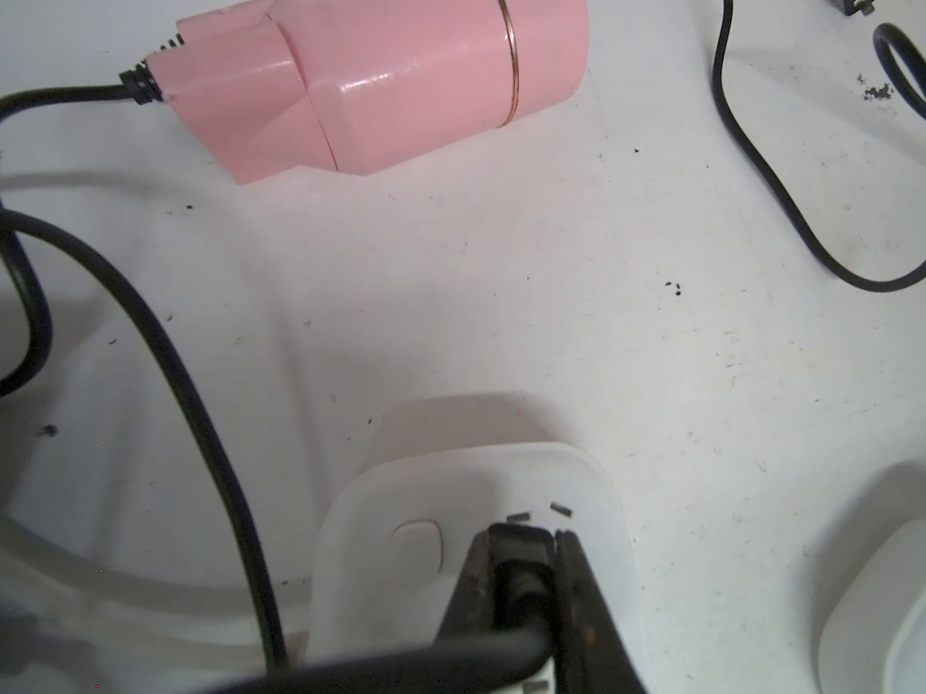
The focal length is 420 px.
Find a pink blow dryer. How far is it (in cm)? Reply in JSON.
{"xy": [350, 72], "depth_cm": 14.7}
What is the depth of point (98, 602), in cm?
13.0
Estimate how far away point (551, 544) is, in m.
0.090
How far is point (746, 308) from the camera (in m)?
0.204
